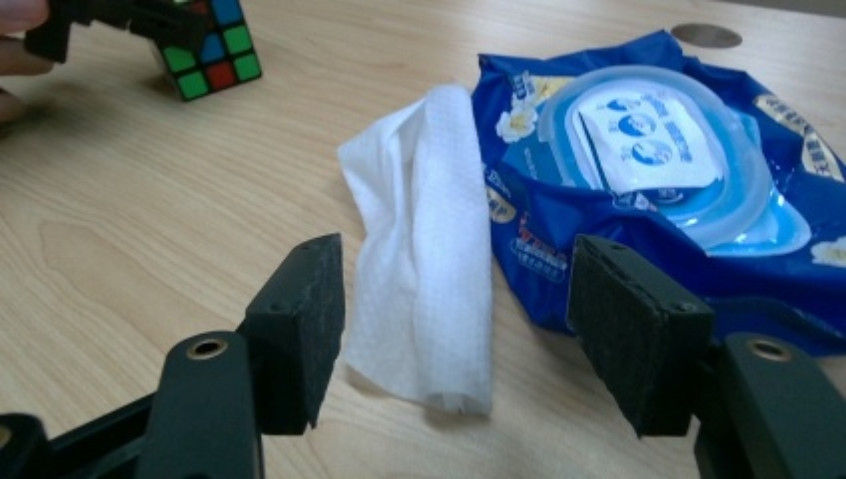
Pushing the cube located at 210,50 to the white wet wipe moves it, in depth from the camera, closer
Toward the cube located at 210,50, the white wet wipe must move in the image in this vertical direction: up.
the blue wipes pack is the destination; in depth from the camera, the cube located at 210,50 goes closer
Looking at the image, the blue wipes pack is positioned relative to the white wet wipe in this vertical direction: up.
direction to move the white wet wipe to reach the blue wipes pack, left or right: right
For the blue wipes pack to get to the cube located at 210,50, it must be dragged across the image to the left.
